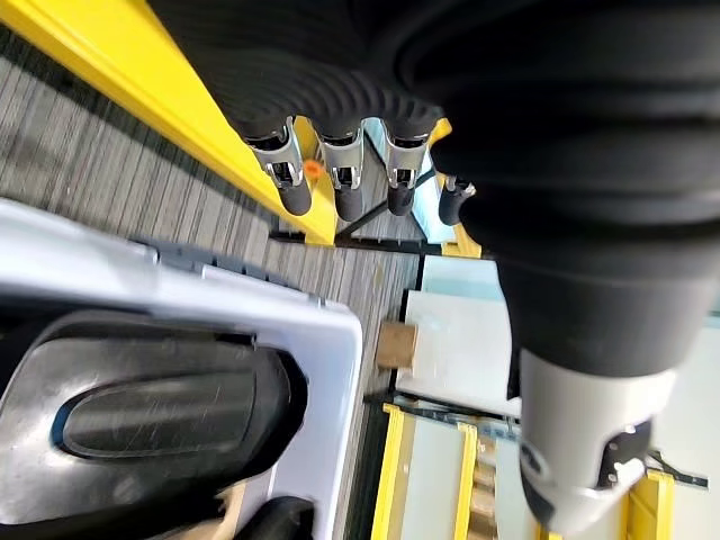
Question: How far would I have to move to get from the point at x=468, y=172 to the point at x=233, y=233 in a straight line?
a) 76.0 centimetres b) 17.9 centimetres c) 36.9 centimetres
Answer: a

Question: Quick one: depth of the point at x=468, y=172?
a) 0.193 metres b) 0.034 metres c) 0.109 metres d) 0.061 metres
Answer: d

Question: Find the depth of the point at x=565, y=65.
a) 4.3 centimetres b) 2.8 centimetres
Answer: a

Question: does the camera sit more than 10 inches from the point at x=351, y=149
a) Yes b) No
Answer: b

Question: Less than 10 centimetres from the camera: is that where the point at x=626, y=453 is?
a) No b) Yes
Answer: b

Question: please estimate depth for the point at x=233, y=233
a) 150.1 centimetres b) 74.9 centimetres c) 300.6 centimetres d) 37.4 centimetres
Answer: b

